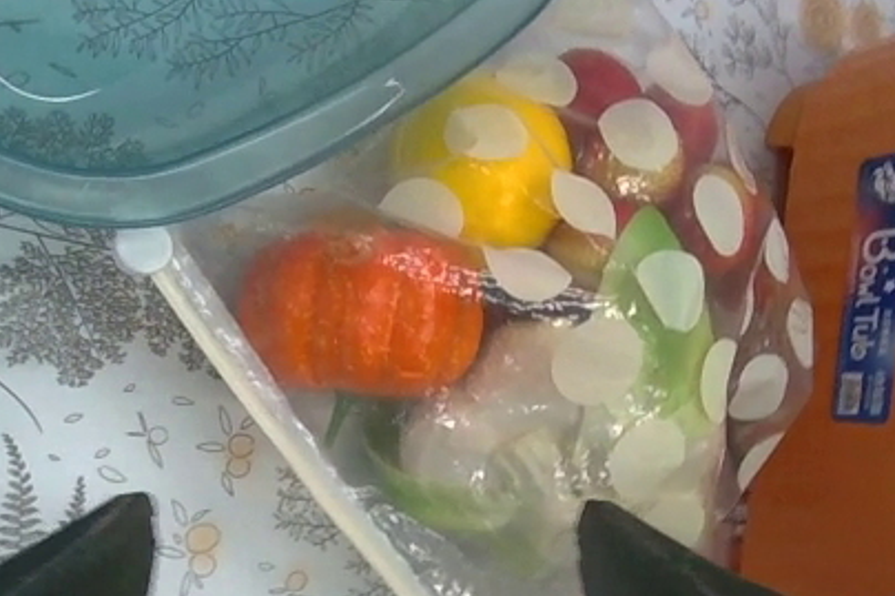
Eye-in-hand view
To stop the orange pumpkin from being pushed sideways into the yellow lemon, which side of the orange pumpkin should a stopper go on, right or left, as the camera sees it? right
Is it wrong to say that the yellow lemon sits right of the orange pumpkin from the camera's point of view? no
